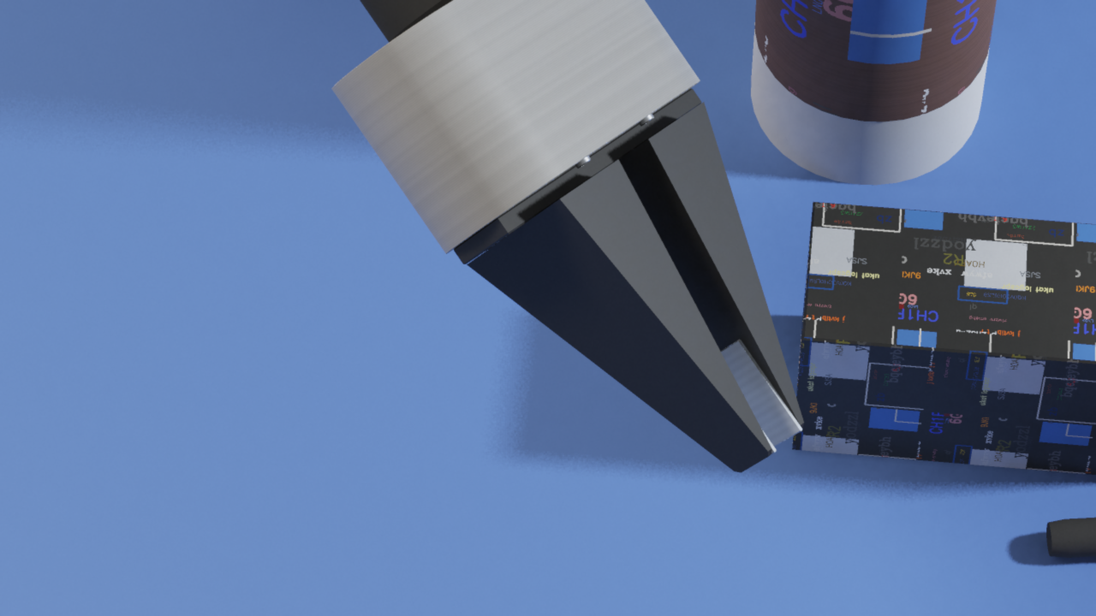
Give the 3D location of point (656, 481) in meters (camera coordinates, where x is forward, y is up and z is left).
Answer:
(1.408, -0.062, -0.039)

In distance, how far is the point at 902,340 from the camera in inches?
53.30

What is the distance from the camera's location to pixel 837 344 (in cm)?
135.5

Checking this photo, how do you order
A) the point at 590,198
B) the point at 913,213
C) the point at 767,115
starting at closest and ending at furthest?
the point at 590,198, the point at 913,213, the point at 767,115

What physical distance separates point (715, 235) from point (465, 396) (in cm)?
24.7

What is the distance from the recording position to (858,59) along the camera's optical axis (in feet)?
4.651

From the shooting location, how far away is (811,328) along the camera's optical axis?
135.7cm

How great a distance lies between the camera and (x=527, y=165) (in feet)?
3.795

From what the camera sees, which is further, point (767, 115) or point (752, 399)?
point (767, 115)

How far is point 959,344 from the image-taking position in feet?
4.438

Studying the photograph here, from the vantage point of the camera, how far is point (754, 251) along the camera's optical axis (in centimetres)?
146.4

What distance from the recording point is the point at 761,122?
149.3 cm

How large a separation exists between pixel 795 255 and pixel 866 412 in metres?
0.095

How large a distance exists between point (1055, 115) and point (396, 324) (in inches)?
10.46

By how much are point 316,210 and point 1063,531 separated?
30.6 centimetres

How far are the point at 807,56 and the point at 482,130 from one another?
0.983ft

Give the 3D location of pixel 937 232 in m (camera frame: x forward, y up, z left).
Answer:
(1.379, 0.027, -0.136)

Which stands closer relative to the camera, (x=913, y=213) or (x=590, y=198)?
(x=590, y=198)

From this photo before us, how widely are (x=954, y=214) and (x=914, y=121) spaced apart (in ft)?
0.252

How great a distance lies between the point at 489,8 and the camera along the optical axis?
3.840 feet

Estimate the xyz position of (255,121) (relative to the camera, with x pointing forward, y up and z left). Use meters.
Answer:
(1.498, 0.071, 0.111)

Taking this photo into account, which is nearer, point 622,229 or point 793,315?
point 622,229

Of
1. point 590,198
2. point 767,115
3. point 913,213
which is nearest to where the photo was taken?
point 590,198
